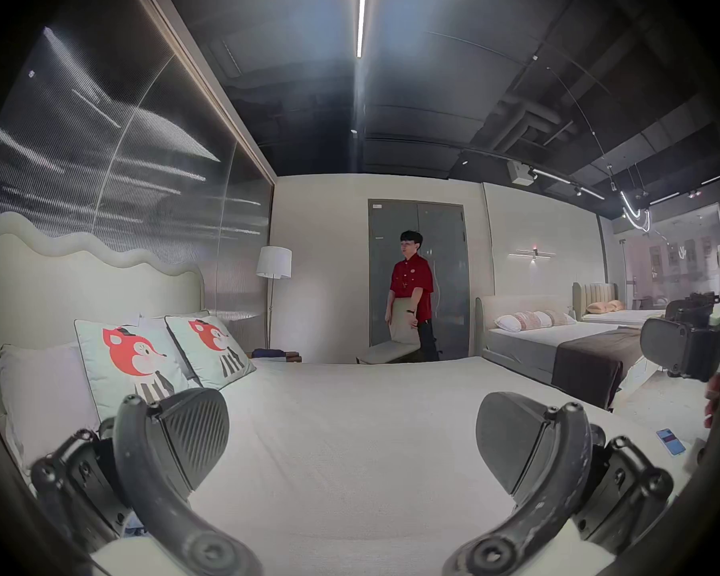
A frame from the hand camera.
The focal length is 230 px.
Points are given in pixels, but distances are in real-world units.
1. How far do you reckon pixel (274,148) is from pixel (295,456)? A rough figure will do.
My estimate is 4.0 m.
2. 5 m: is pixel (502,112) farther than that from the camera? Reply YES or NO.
NO
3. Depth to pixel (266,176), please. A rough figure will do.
About 2.7 m from the camera.
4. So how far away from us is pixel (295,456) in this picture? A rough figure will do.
About 0.5 m.
